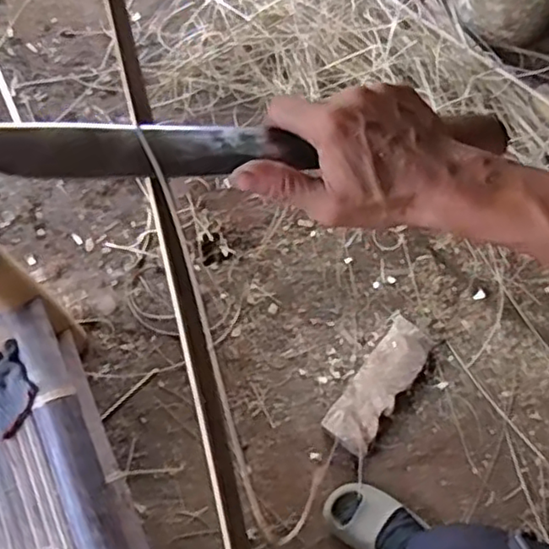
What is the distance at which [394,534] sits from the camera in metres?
1.251

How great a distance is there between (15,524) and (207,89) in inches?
41.46

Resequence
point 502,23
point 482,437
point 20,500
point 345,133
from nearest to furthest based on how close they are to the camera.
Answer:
point 345,133 → point 20,500 → point 482,437 → point 502,23

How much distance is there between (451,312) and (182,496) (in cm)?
68.3

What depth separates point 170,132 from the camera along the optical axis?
1.265 feet

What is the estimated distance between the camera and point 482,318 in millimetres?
1451

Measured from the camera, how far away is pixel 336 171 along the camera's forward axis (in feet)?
1.223

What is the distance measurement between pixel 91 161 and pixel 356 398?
3.520 feet

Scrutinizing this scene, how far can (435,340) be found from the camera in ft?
4.705

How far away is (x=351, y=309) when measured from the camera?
4.783 feet

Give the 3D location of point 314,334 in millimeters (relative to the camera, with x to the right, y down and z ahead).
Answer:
(91, 129, 1445)

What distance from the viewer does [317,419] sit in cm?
139.1

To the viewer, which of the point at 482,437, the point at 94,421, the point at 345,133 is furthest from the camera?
the point at 482,437

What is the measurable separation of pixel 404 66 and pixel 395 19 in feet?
0.393

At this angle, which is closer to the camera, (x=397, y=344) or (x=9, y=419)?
(x=9, y=419)

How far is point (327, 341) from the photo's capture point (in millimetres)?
1438

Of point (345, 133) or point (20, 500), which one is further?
point (20, 500)

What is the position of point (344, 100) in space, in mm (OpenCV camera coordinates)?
(41, -102, 375)

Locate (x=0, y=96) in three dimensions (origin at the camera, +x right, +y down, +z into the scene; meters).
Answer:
(-0.673, -0.442, 1.629)

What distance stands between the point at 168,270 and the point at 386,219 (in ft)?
3.763

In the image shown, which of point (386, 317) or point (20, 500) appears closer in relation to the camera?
point (20, 500)

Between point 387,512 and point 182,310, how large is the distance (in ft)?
1.935

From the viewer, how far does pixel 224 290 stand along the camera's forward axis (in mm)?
1485
